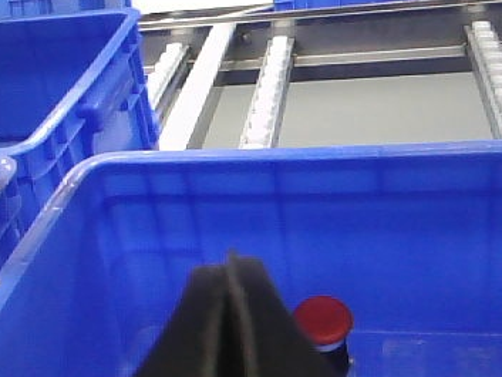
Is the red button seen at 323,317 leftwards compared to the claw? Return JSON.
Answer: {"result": false}
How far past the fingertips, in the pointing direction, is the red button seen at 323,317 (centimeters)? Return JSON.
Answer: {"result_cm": 28.5}
